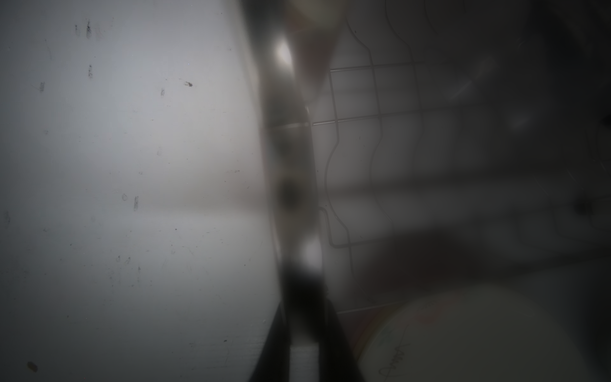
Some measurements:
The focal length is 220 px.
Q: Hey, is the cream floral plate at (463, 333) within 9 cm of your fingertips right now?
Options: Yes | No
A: No
